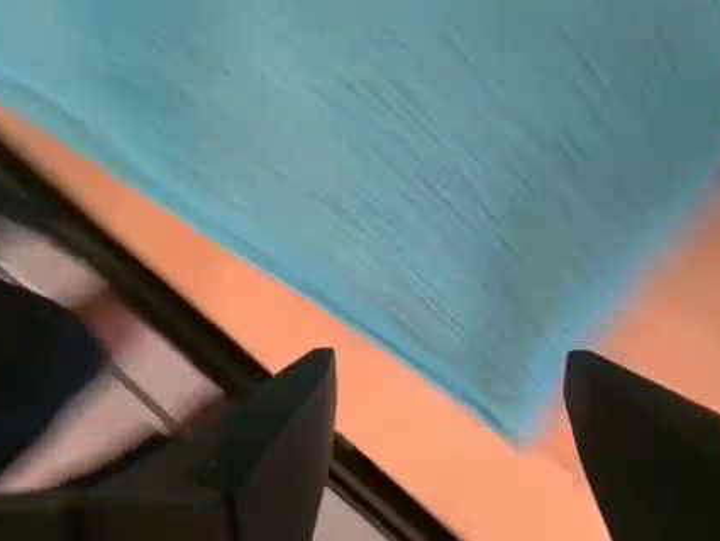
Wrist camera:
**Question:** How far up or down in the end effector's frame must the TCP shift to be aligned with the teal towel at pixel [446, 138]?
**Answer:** up 3.7 cm

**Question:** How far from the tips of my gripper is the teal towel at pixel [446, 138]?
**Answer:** 7.3 cm

